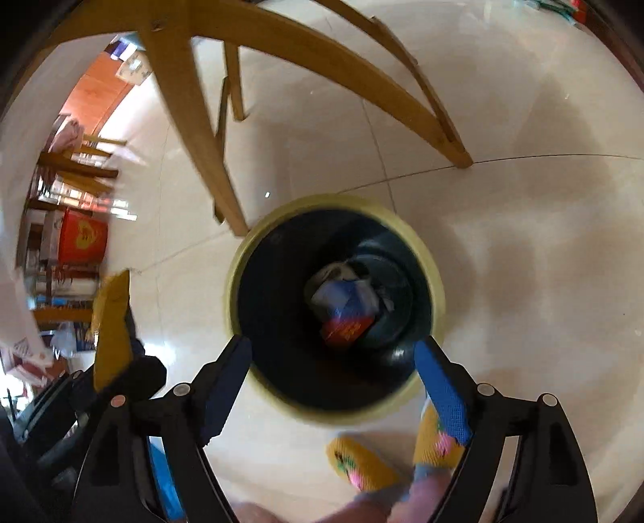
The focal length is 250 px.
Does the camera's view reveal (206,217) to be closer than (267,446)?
No

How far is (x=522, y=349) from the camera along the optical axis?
303 millimetres

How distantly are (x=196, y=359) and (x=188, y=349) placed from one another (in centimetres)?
3.5

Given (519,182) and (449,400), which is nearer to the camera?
(449,400)

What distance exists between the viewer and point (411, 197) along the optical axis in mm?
373

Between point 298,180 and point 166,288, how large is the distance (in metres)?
0.457

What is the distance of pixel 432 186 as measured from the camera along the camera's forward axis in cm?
36.5

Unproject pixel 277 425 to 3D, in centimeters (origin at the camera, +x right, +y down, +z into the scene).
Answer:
(-10.9, 30.6, 42.4)

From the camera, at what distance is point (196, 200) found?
546 millimetres

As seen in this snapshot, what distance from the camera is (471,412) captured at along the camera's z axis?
62mm

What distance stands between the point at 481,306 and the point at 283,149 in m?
0.476

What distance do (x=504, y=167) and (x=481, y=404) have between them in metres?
0.433

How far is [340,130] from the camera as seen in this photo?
428mm

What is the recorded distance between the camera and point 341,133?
0.427 metres

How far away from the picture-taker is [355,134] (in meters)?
0.418

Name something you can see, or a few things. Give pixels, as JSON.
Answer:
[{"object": "crumpled blue milk carton", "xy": [345, 300]}]

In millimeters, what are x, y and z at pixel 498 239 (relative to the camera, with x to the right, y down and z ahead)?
(267, -56, 329)

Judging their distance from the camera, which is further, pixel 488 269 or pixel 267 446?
pixel 267 446
